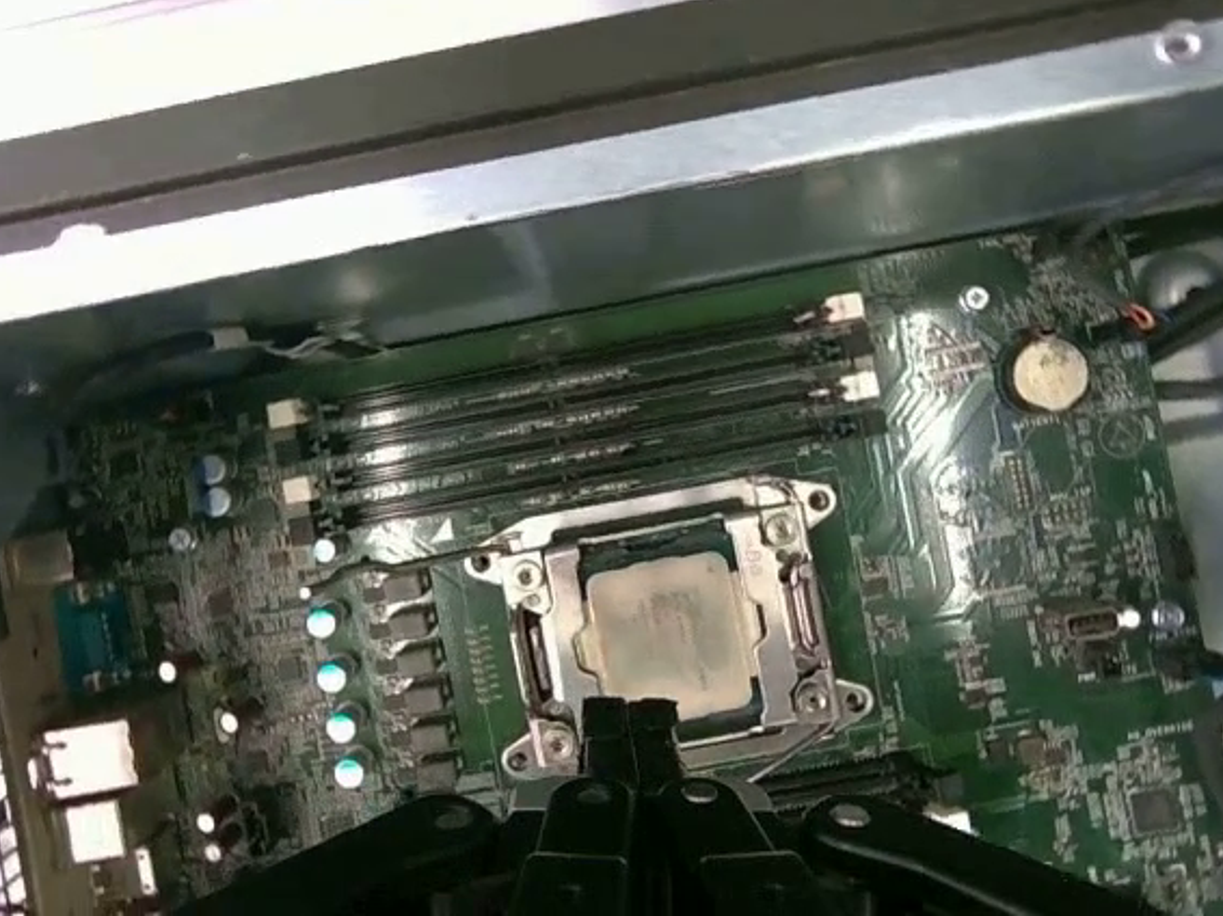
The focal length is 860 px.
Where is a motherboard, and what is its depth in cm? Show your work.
Position in the image: (848, 510)
Edges: (73, 699), (1191, 564)
Apparent span = sqrt((1191 - 73)**2 + (699 - 564)**2) = 1126 px
Physical span ~ 30.2 cm
Distance from the camera = focal length * physical span / apparent span = 860 * 30.2 / 1126 = 23.1 cm
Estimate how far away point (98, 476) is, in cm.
24.1
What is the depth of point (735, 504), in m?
0.233
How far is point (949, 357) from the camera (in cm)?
23.4
